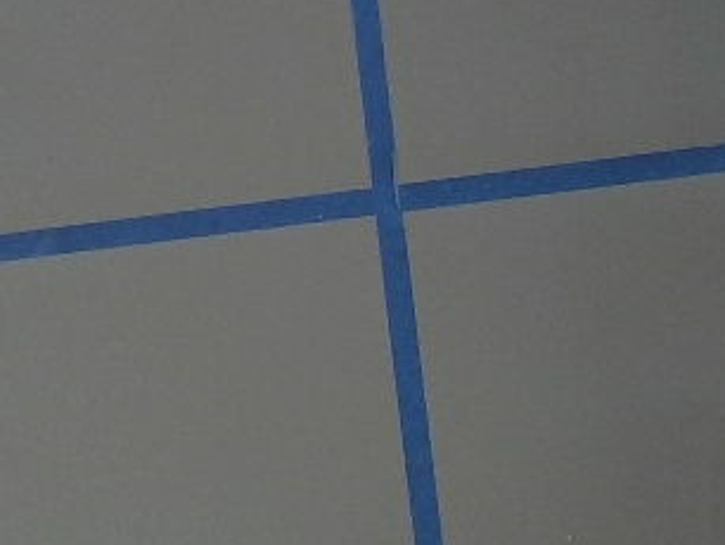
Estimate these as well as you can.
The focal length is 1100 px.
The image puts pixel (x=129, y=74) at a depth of 0.391 m.
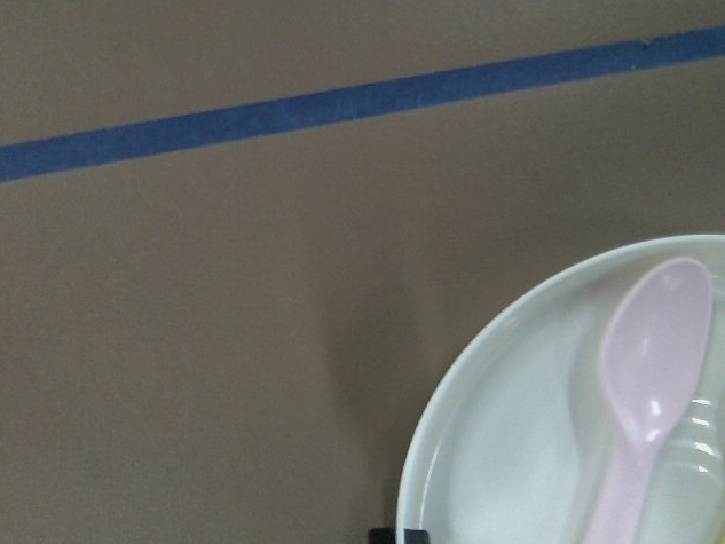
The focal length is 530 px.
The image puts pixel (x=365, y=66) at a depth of 0.161 m.
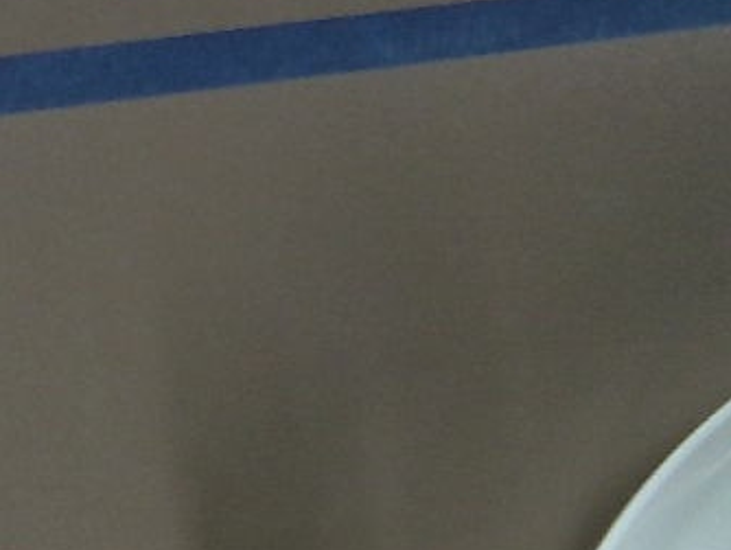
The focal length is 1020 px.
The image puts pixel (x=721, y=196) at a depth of 0.186 m.
